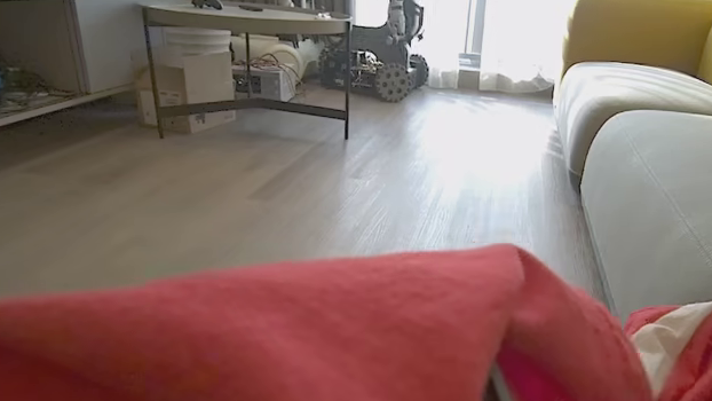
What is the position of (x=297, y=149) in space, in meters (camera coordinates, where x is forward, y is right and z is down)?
(2.316, -0.223, -0.192)

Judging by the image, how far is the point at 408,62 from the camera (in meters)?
3.398

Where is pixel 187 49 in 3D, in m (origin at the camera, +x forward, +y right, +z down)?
(2.385, -0.644, -0.577)

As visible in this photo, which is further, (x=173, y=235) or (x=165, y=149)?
(x=165, y=149)

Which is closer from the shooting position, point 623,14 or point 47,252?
point 47,252

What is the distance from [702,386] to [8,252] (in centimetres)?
153.3

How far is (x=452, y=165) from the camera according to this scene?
85.20 inches

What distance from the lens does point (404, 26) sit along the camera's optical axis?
131.52 inches

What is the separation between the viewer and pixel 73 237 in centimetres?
152.2

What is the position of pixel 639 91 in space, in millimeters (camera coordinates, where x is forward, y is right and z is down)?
(1726, 891, -346)

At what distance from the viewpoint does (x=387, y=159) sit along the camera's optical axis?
2229 millimetres

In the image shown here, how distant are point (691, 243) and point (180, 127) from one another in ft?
6.941

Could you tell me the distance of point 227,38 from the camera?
2.556 m

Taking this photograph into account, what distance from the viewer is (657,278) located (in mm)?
778

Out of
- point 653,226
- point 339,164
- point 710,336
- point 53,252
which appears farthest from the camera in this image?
point 339,164

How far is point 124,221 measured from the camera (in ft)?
5.284

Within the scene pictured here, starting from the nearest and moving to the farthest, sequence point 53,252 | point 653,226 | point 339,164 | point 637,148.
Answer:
1. point 653,226
2. point 637,148
3. point 53,252
4. point 339,164

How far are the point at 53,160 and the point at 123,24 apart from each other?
0.596 meters

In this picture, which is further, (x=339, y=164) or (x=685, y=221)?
(x=339, y=164)

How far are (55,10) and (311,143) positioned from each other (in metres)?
0.968

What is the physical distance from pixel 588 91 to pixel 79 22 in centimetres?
175.9

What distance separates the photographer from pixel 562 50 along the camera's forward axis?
9.061 ft

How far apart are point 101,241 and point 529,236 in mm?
1108
